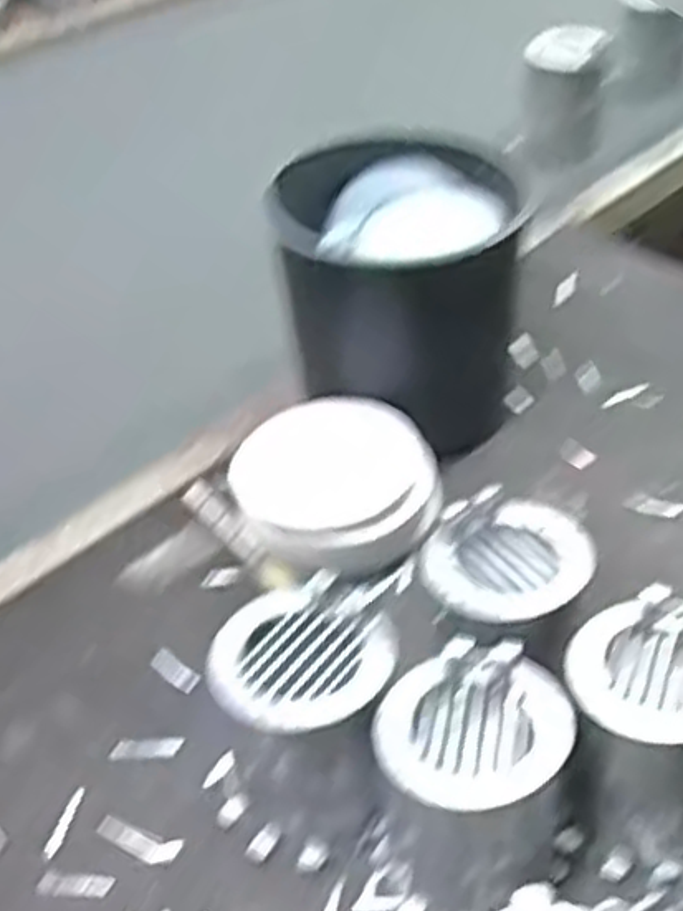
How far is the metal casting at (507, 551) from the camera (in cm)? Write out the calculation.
Opposite edges: (418, 559), (597, 559)
True size ≈ 9.6 cm
Apparent size = 597 - 418 = 179 px
Focal length ≈ 1060 px
Depth = focal length × true size / apparent size = 1060 × 9.6 / 179 = 56.8 cm
